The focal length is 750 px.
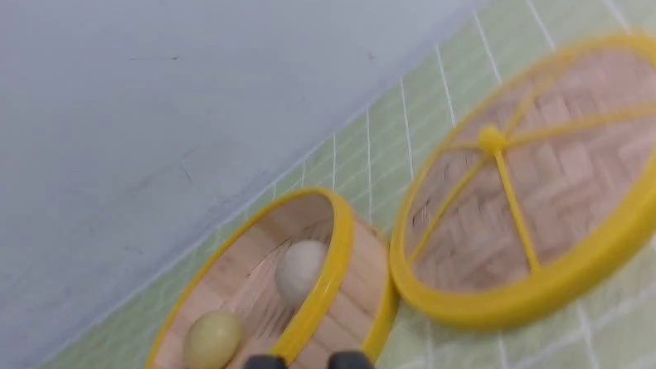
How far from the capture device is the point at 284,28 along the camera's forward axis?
0.82 meters

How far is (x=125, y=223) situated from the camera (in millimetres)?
965

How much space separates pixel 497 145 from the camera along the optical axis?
506 mm

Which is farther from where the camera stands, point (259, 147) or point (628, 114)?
point (259, 147)

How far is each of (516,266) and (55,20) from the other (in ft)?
1.90

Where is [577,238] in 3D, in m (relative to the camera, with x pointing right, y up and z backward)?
(0.139, -0.030, -0.433)

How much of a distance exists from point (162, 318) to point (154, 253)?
0.385 feet

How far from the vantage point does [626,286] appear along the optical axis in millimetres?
413

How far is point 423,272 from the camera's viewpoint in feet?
1.71

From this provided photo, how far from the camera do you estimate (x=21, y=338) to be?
3.543ft

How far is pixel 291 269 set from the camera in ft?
1.80

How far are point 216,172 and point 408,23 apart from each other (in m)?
0.29

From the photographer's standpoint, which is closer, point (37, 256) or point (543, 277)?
point (543, 277)

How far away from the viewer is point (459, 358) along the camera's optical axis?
0.47 m

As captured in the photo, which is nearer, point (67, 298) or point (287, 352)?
point (287, 352)

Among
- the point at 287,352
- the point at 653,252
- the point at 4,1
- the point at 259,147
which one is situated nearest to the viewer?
the point at 653,252

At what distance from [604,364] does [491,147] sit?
168mm

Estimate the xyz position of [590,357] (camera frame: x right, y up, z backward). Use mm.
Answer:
(136, -91, -401)

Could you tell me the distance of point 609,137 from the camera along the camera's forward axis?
45.7cm

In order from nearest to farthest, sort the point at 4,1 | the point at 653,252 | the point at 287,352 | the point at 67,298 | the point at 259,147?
the point at 653,252, the point at 287,352, the point at 4,1, the point at 259,147, the point at 67,298

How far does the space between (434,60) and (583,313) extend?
17.04 inches

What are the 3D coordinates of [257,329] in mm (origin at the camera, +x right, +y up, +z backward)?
(-58, -120, -615)

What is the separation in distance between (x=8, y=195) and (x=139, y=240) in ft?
0.57
